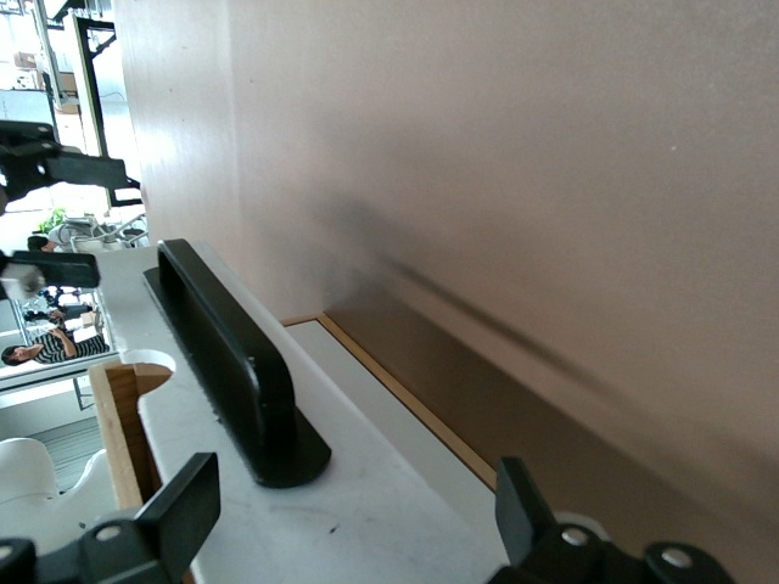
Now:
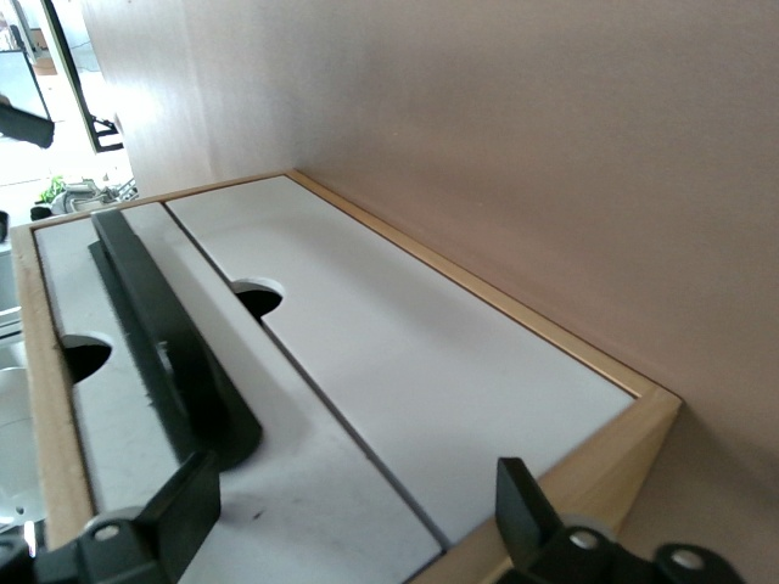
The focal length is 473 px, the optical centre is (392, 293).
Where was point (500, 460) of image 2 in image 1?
on the gripper
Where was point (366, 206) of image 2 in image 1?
[389, 364]
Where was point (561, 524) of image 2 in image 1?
on the gripper
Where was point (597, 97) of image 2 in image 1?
[580, 370]
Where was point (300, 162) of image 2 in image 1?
[331, 306]
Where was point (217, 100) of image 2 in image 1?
[257, 226]
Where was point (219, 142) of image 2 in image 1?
[252, 257]
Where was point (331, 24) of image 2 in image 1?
[376, 226]
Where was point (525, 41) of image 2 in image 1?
[531, 312]
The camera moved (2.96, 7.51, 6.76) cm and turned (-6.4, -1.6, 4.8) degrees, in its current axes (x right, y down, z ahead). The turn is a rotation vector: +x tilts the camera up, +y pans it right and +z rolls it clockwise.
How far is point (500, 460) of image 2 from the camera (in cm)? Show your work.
Same point in image 1: it moves with the camera, so can't triangulate
Depth by eye ≈ 14.2 cm
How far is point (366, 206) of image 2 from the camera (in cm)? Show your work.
Same point in image 1: (389, 364)
Lens distortion: small
Corrected for the turn = (389, 364) rotated by (6.4, 1.6, -4.8) degrees = (406, 310)
Shift in y = 310 − 206 = 104 px
Pixels from centre = 310 − 293 = 17 px
Depth = (focal length × move down − pixels from centre × move ahead) ÷ shift = (473 × 7.51 − 17 × 6.76) ÷ 104 = (3552.23 − 114.92) ÷ 104 = 3437.31 ÷ 104 = 33.1 cm
